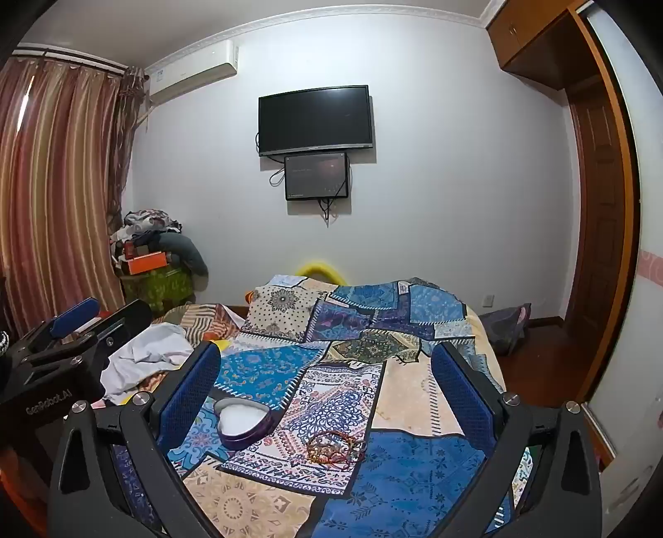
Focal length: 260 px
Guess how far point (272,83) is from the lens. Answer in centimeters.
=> around 142.3 cm
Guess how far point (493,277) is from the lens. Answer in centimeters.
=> around 154.2 cm
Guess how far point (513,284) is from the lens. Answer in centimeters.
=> around 152.5 cm
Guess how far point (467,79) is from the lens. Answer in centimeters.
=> around 119.2 cm
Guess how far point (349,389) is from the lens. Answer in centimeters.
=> around 40.6 cm
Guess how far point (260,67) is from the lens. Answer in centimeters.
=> around 139.4 cm
